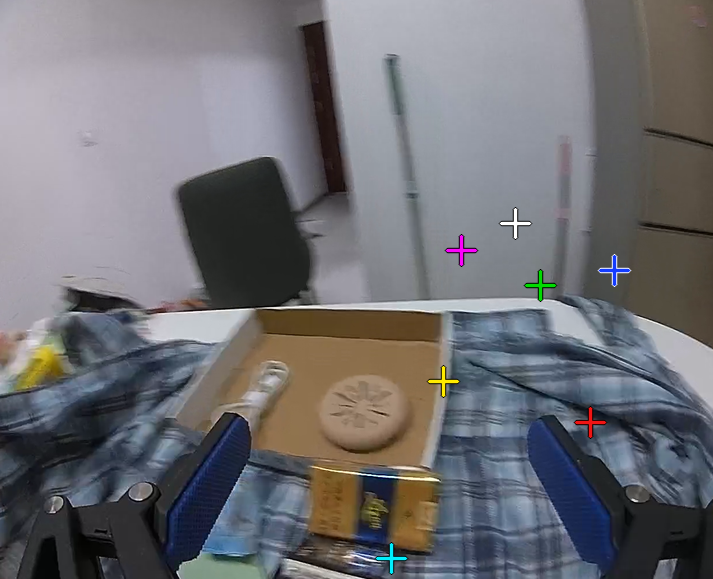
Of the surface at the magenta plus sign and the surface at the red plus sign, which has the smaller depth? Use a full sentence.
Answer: Between the surface at the magenta plus sign and the surface at the red plus sign, the one that comes first in depth is the surface at the red plus sign.
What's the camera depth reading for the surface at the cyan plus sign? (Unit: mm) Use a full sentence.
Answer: The range from the camera to the surface at the cyan plus sign is 176 mm.
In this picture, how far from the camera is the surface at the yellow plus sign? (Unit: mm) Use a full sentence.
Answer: Seen from the camera, the surface at the yellow plus sign lies at a depth of 283 mm.
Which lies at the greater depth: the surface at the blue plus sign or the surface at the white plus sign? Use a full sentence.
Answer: In terms of distance to the camera, between the surface at the blue plus sign and the surface at the white plus sign the larger belongs to the surface at the white plus sign.
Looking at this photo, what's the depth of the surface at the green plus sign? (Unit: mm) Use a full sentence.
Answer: Relative to the camera, the surface at the green plus sign sits at a depth of 1388 mm.
